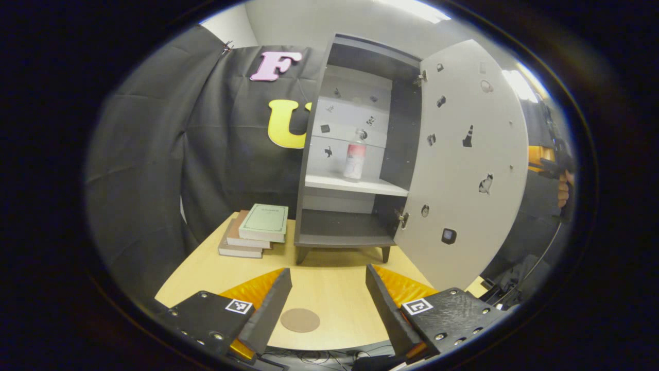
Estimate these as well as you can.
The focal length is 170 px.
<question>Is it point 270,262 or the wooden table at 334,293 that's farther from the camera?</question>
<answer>The more distant is point 270,262.</answer>
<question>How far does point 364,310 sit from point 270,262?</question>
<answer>Approximately 406 mm.</answer>
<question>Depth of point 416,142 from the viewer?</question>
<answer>534 mm.</answer>
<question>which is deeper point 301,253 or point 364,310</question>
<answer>Point 301,253 is farther.</answer>
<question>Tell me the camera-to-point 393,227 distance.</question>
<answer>Around 623 mm.</answer>
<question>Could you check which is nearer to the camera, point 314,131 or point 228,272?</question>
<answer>point 228,272</answer>
